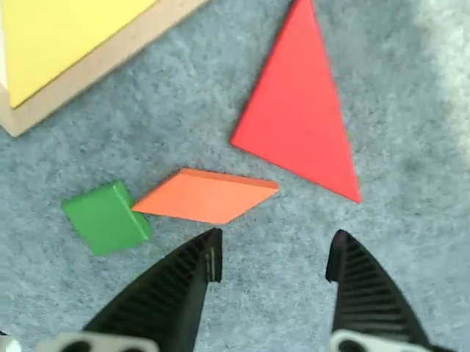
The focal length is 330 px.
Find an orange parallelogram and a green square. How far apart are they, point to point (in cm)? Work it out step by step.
Orange parallelogram: pixel (205, 194), depth ≈ 16.6 cm
Green square: pixel (107, 218), depth ≈ 17.5 cm
Offset in the image plane ≈ 5.4 cm
Depth offset = 17.5 - 16.6 = 0.9 cm
Total distance = √(offset in the image plane² + depth offset²) = √(5.4² + 0.9²) = 5.5 cm
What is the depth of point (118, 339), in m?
0.07
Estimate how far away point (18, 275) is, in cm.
20.7
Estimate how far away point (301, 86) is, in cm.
14.1
